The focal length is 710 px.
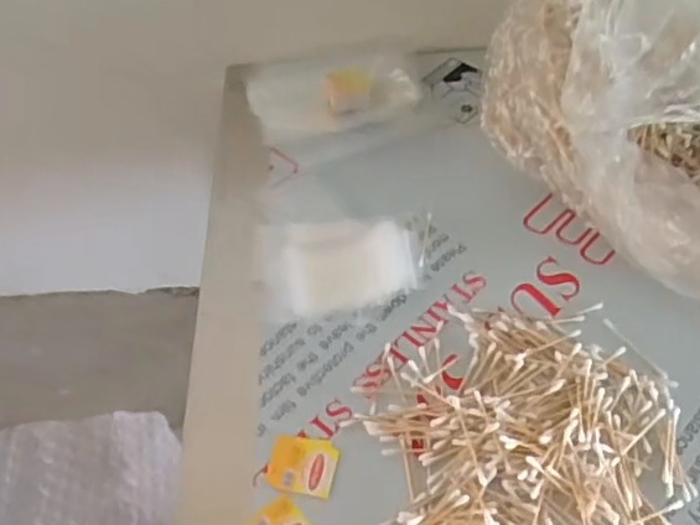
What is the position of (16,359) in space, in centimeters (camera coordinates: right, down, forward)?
(-53.5, 15.6, 115.4)

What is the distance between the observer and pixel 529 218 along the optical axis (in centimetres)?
70.3

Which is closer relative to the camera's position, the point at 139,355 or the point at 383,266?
the point at 383,266

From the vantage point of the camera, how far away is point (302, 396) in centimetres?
59.9

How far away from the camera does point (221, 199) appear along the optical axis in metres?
0.745

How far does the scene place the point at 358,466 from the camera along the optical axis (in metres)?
0.556

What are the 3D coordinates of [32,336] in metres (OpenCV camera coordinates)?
(-0.520, 0.121, 1.178)

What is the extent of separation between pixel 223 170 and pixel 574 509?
0.484 m

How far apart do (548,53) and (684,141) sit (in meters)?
0.146

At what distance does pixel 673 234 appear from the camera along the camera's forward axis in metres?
0.540

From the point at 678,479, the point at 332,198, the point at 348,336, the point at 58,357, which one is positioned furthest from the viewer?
the point at 58,357

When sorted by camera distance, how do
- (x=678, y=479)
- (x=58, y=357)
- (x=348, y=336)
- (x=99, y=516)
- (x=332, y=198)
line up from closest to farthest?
(x=678, y=479), (x=348, y=336), (x=332, y=198), (x=99, y=516), (x=58, y=357)

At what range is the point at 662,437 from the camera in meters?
0.547

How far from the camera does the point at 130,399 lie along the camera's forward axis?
113.4cm

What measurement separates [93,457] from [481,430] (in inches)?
27.93

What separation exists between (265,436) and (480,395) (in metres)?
0.177

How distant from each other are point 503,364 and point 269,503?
0.221 meters

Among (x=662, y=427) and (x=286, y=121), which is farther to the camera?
(x=286, y=121)

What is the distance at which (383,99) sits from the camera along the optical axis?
2.643ft

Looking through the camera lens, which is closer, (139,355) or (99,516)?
(99,516)

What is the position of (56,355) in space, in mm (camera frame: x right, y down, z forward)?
(-476, 152, 1162)

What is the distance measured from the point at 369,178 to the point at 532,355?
0.866 ft

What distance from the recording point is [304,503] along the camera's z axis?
0.542 metres
